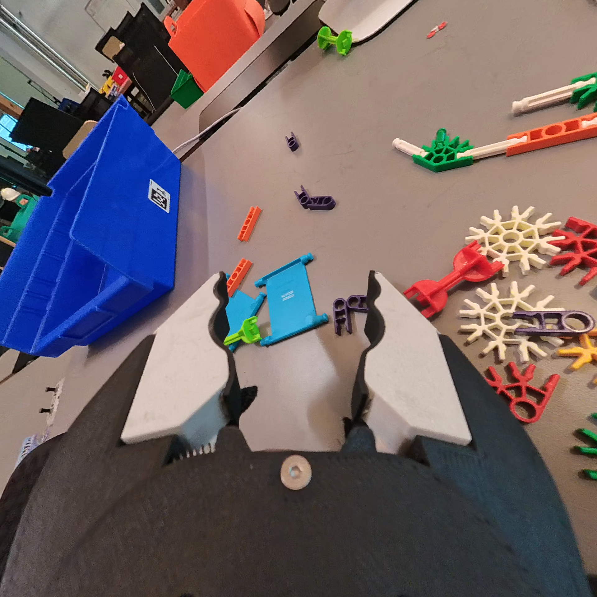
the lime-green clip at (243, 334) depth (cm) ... 19.1
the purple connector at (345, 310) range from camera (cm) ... 15.9
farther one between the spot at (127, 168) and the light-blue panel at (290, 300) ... spot at (127, 168)
